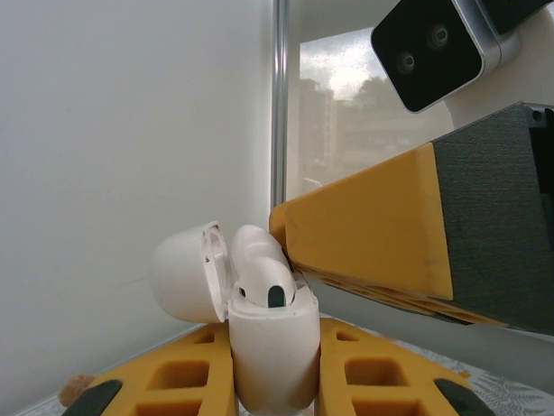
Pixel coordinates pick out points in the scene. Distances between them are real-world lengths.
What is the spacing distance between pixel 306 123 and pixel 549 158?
2.828 ft

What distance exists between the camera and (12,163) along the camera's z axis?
52.2cm

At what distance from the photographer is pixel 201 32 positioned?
0.753m

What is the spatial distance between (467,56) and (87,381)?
47.7cm

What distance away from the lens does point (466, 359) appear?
76.4cm

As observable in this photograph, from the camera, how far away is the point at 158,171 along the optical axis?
0.716 meters

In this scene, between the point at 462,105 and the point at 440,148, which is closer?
the point at 440,148

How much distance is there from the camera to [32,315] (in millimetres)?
569

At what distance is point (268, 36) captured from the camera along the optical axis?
2.964ft

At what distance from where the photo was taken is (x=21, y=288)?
0.552 metres

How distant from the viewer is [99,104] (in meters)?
0.611

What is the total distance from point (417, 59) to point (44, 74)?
59.7cm

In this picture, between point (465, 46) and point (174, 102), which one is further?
point (174, 102)

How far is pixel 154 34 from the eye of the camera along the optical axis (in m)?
0.672

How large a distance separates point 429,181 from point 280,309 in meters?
0.045

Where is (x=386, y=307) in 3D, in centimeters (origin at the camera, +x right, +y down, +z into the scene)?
(26.5, 24.1, 86.4)

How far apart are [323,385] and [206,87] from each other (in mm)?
795

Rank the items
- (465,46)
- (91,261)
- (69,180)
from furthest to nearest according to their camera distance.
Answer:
(91,261) → (69,180) → (465,46)

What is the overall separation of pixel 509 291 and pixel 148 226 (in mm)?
706

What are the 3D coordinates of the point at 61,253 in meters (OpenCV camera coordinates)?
(-0.367, 0.077, 0.593)

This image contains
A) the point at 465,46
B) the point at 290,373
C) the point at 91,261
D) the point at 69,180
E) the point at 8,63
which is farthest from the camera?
the point at 91,261

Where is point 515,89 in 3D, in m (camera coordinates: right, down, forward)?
(0.090, -0.044, 0.134)

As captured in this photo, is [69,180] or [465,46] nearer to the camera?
[465,46]
